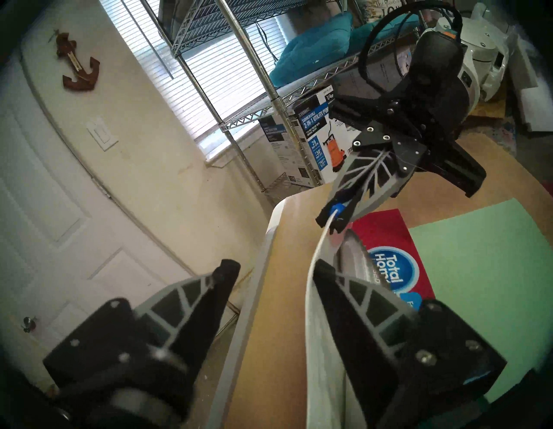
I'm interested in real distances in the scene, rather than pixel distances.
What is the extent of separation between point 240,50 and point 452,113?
1.222 m

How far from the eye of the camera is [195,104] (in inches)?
37.45

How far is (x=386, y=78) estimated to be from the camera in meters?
0.992

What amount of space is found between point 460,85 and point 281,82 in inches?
40.16

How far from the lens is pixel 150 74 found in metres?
0.808

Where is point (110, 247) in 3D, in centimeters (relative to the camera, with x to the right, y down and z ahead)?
(-71.1, 14.6, 82.2)

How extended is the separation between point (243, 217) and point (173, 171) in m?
0.415

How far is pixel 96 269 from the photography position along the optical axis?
80.2 centimetres

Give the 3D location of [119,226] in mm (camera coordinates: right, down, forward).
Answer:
(-664, 55, 829)

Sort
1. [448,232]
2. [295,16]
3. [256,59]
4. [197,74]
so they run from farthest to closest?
[295,16] > [197,74] > [256,59] > [448,232]

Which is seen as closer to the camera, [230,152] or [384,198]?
[384,198]

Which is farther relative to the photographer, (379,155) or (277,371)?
(277,371)

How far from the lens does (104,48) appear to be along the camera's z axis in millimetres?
620

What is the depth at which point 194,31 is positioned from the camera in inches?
25.71

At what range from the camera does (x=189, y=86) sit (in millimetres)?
910

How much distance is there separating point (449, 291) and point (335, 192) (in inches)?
6.90

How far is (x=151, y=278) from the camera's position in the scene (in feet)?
3.093

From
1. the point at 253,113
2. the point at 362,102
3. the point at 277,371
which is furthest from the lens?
the point at 253,113

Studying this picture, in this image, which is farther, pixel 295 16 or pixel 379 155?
pixel 295 16

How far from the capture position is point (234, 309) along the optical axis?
1.224m

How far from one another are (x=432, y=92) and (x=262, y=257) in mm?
335

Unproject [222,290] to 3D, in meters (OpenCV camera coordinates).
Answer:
(-0.026, 0.038, 0.102)

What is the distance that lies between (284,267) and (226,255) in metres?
0.824
